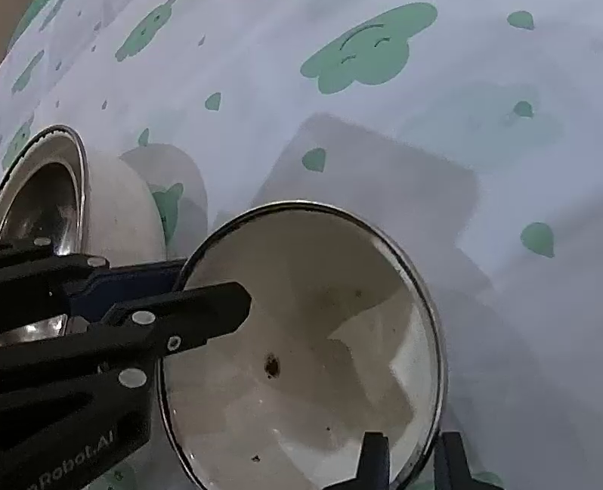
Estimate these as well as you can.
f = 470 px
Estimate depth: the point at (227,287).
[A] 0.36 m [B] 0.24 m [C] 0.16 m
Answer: C
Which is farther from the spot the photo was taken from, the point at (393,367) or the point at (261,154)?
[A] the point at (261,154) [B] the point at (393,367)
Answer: A
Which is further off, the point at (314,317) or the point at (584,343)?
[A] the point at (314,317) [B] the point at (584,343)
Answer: A
